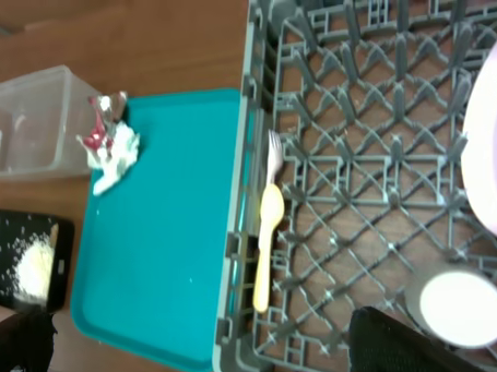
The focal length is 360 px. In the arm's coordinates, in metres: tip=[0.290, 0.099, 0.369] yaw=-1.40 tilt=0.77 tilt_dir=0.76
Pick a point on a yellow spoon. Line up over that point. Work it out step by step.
Yellow spoon: at (272, 198)
Spot straight below the gripper: (349, 276)
Offset right in the image ≈ -0.076 m
Offset up in the image ≈ 0.093 m
Image right, in the arm's axes = (cos(yaw), sin(yaw)) = (cos(-1.40), sin(-1.40)) = (0.170, -0.985)
Image up, in the arm's axes = (-sin(yaw), cos(yaw)) = (0.985, 0.170)
Move = offset right × image right + offset up × image up = -0.076 × (0.170, -0.985) + 0.093 × (0.985, 0.170) = (0.079, 0.091) m
Target = tip + move = (0.290, 0.099) + (0.079, 0.091) = (0.369, 0.190) m
Distance to move = √(0.079² + 0.091²) = 0.121 m
Lined up before the move (within 0.02 m)? 0.121 ≥ 0.02, so no
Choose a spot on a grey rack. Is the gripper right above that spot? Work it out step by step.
Grey rack: at (359, 72)
Spot straight below the gripper: (349, 276)
Offset right in the image ≈ 0.030 m
Offset up in the image ≈ 0.251 m
Image right, in the arm's axes = (cos(yaw), sin(yaw)) = (cos(-1.40), sin(-1.40)) = (0.170, -0.985)
Image up, in the arm's axes = (-sin(yaw), cos(yaw)) = (0.985, 0.170)
Move = offset right × image right + offset up × image up = 0.030 × (0.170, -0.985) + 0.251 × (0.985, 0.170) = (0.252, 0.013) m
Target = tip + move = (0.290, 0.099) + (0.252, 0.013) = (0.542, 0.112) m
Distance to move = √(0.252² + 0.013²) = 0.252 m
Lined up (within 0.02 m)? 0.252 ≥ 0.02, so no
